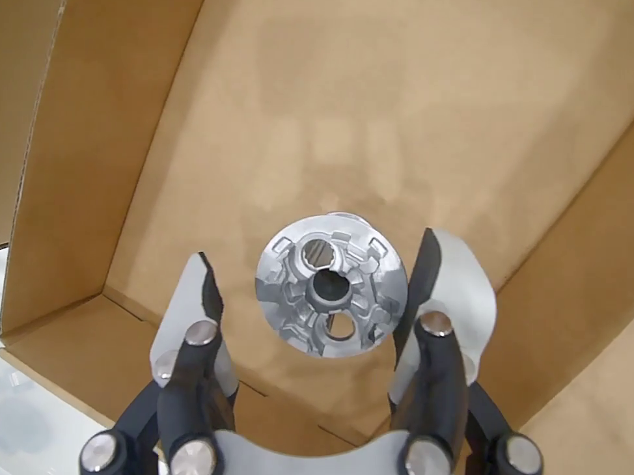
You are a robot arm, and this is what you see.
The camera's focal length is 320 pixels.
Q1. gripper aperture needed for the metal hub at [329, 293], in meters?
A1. Approximately 0.053 meters.

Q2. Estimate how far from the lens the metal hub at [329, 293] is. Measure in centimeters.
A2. Approximately 11.7 centimeters.

